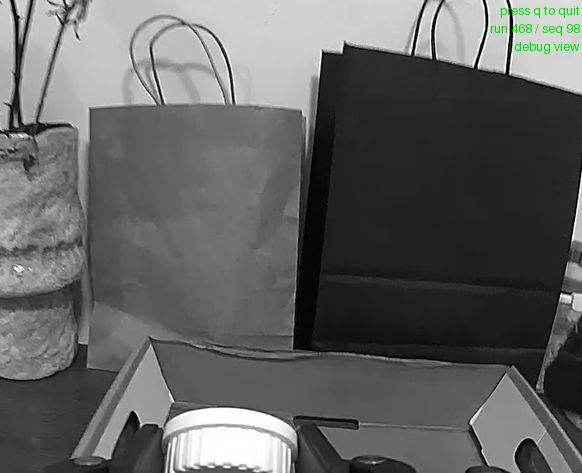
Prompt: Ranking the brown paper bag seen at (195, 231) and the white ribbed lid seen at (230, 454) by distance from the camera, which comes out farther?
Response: the brown paper bag

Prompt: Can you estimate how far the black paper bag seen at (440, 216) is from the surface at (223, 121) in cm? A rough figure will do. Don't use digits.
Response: twenty-one centimetres

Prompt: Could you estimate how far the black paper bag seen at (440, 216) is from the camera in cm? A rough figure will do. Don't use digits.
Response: forty-seven centimetres

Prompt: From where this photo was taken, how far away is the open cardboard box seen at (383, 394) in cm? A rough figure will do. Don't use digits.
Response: forty-five centimetres

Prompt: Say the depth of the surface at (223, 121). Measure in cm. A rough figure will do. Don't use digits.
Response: forty-eight centimetres

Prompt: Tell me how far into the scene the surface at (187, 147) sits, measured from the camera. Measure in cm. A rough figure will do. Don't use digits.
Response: forty-eight centimetres

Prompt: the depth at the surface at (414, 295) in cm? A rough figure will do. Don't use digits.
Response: forty-eight centimetres

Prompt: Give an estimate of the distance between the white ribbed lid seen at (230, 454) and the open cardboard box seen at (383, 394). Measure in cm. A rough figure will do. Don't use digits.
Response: thirty-five centimetres

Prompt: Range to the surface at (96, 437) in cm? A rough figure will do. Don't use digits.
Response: twenty-nine centimetres

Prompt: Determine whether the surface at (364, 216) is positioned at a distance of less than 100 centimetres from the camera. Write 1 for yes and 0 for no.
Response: 1

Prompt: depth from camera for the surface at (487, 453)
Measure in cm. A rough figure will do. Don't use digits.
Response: forty-two centimetres

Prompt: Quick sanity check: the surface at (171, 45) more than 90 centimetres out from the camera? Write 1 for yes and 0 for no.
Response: 0

